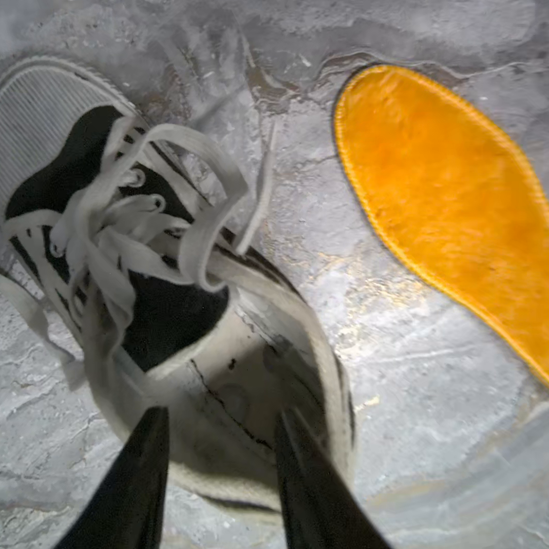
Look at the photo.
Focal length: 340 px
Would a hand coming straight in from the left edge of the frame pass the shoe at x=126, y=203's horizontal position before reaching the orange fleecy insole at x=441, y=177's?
yes

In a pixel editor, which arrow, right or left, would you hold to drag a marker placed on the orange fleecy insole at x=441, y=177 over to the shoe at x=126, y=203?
left

